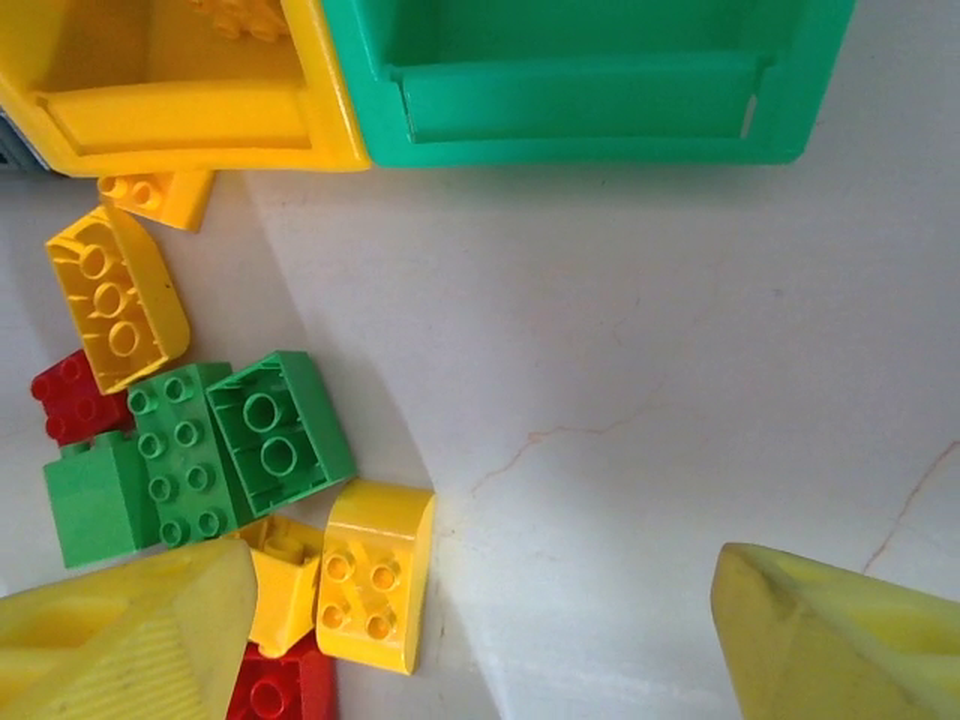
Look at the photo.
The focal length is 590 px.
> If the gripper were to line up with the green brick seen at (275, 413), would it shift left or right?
Left
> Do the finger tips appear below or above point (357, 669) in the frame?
Above
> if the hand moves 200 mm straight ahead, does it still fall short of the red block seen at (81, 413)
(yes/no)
No
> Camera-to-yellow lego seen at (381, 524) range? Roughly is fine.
192 mm
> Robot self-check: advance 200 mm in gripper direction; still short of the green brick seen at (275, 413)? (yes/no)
No
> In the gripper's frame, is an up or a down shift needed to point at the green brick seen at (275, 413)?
Down
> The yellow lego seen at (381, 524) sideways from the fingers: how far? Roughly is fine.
33 mm left
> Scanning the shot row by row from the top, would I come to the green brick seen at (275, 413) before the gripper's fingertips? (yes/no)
Yes
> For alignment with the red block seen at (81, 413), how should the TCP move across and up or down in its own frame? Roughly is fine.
148 mm left, 42 mm down
